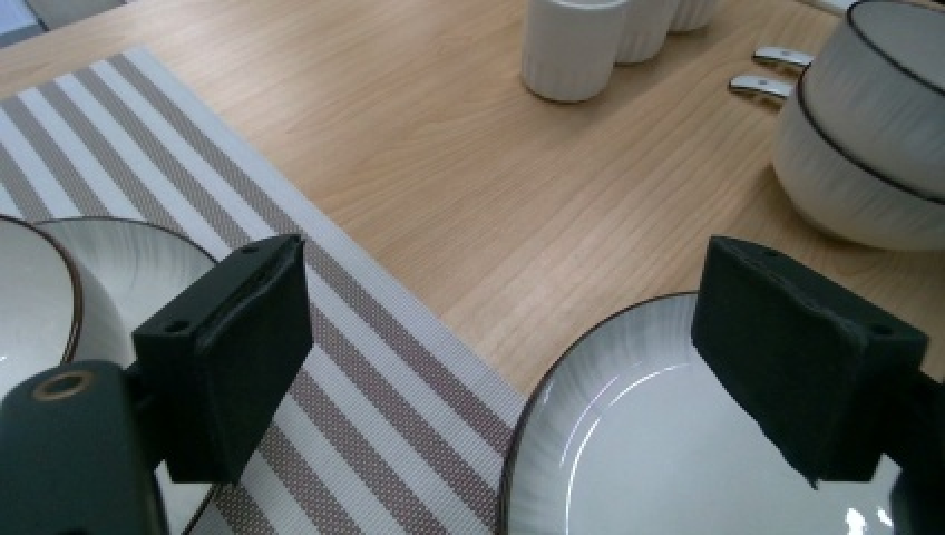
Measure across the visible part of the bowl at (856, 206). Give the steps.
Actual size: about 8.7 cm
Opposite edges: (777, 120), (917, 248)
Size in the image = sqrt((917 - 777)^2 + (248 - 120)^2) = 190 px
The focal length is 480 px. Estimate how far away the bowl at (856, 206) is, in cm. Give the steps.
Depth = focal length * actual size / size in the image = 480 * 8.7 / 190 = 22.0 cm
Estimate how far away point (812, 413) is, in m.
0.07
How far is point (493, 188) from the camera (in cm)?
27.8
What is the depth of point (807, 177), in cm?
23.3
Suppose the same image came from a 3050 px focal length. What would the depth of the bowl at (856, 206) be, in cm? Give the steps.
Depth = focal length * actual size / size in the image = 3050 * 8.7 / 190 = 139.7 cm
